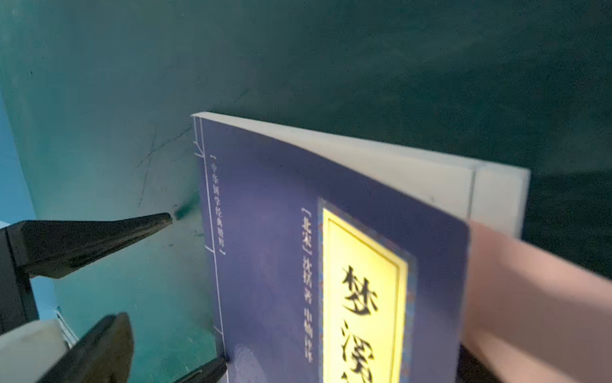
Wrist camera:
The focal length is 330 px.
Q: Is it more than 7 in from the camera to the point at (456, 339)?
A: Nope.
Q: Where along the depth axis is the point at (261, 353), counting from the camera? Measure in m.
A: 0.17 m.
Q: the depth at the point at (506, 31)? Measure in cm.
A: 8 cm.
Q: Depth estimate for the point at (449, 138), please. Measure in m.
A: 0.10 m.
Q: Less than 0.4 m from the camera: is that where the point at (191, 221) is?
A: Yep.
